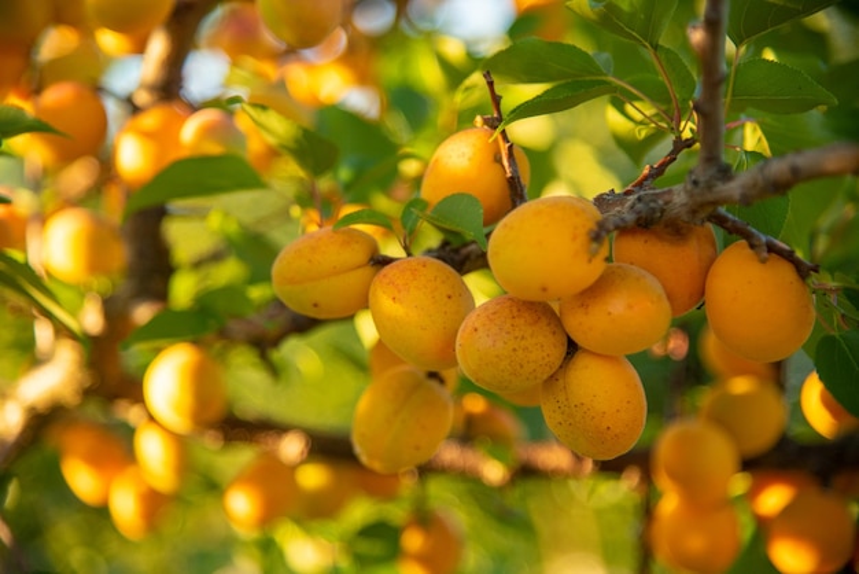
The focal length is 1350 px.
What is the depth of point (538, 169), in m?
0.84
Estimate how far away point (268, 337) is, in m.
0.76
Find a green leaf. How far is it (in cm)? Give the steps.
Location: (195, 180)
Endpoints: (129, 197), (253, 168)
Size in pixels = sqrt((253 - 129)**2 + (197 - 168)**2) = 127 px
Real size ~ 6.5 cm
Distance from the camera = focal length * real size / size in pixels = 1350 * 6.5 / 127 = 69.1 cm
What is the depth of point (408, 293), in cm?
54.5
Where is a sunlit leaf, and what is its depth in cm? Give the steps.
Location: (542, 62)
Endpoints: (483, 62), (598, 65)
Size in pixels = sqrt((598 - 483)**2 + (65 - 62)**2) = 115 px
Real size ~ 5.0 cm
Distance from the camera = focal length * real size / size in pixels = 1350 * 5.0 / 115 = 58.7 cm
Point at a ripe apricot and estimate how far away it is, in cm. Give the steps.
Location: (546, 249)
Endpoints: (493, 271), (600, 217)
Size in pixels = sqrt((600 - 493)**2 + (271 - 217)**2) = 120 px
Real size ~ 4.4 cm
Distance from the camera = focal length * real size / size in pixels = 1350 * 4.4 / 120 = 49.5 cm
